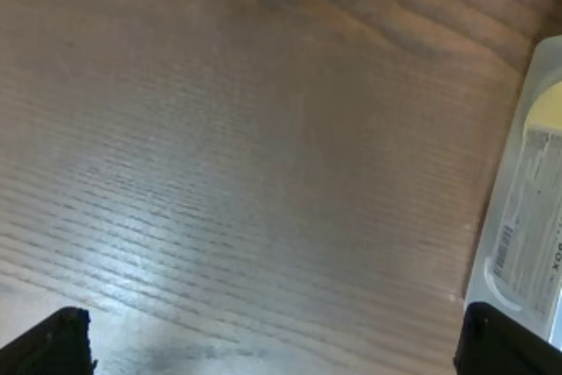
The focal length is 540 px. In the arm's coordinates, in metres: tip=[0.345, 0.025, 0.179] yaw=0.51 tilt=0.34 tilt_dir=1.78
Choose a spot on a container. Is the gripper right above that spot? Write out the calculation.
Container: at (541, 226)
Spot straight below the gripper: (225, 158)
Gap right in the image ~ 0.140 m
Gap up in the image ~ -0.022 m
Image right, in the arm's axes = (cos(yaw), sin(yaw)) = (cos(0.51), sin(0.51)) = (0.873, 0.488)
Image up, in the arm's axes = (-sin(yaw), cos(yaw)) = (-0.488, 0.873)
Move = gap right * image right + gap up * image up = 0.140 * (0.873, 0.488) + (-0.022) * (-0.488, 0.873) = (0.133, 0.049) m
New position = tip + move = (0.345, 0.025) + (0.133, 0.049) = (0.478, 0.074) m
Length of the move = sqrt(0.133**2 + 0.049**2) = 0.142 m
Lined up (within 0.02 m)? 0.142 >= 0.02, so no
